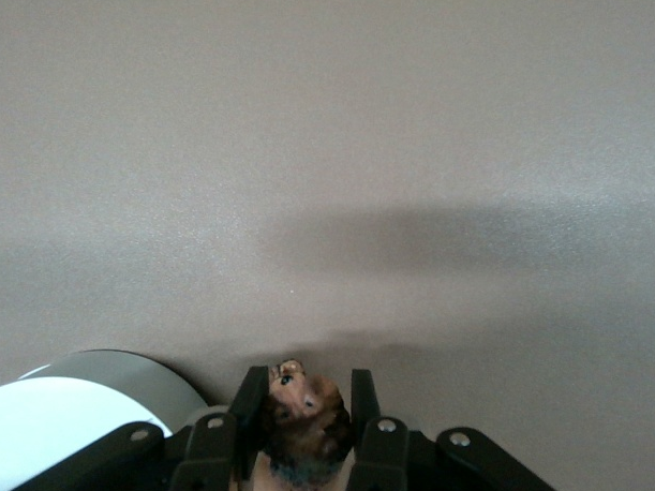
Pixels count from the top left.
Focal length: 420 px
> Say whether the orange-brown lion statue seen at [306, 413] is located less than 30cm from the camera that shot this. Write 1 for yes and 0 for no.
1
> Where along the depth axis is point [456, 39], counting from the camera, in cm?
18.9cm
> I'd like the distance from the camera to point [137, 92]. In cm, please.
19.2cm
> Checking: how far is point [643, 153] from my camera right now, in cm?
18.8cm
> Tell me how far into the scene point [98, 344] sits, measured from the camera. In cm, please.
19.4cm
